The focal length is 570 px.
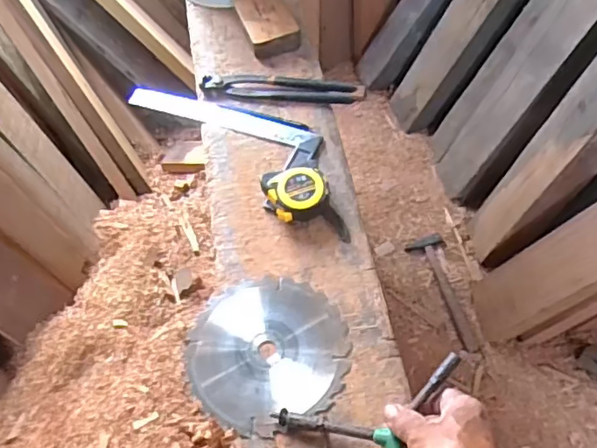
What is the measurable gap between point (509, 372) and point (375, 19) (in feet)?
3.061

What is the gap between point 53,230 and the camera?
101.1cm

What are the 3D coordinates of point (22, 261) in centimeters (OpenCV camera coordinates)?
(-46.1, 6.2, 94.6)

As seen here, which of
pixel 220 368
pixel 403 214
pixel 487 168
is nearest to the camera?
pixel 220 368

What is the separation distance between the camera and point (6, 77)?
43.28 inches

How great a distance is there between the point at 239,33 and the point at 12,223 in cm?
48.7

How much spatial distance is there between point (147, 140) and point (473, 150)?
2.516ft

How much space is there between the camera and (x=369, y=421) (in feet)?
1.796

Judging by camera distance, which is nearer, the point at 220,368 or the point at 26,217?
the point at 220,368

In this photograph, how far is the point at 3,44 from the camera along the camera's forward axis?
1.079 meters

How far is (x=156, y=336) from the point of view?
94.8 cm

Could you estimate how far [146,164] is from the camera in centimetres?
134.1

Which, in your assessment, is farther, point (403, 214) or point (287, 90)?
point (403, 214)

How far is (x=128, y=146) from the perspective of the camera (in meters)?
1.299

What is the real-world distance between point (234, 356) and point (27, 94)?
32.21 inches

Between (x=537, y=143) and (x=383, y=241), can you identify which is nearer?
(x=537, y=143)

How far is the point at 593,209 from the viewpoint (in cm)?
103.6

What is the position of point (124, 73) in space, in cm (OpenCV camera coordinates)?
(-41.7, -36.0, 135.9)

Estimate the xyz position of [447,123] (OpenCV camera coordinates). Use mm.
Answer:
(368, -247, 1397)

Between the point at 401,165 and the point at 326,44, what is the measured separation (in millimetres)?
380

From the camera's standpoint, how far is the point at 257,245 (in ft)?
2.198

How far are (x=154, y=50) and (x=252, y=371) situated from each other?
1013mm

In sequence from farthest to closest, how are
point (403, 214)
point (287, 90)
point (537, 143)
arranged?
point (403, 214) > point (537, 143) > point (287, 90)
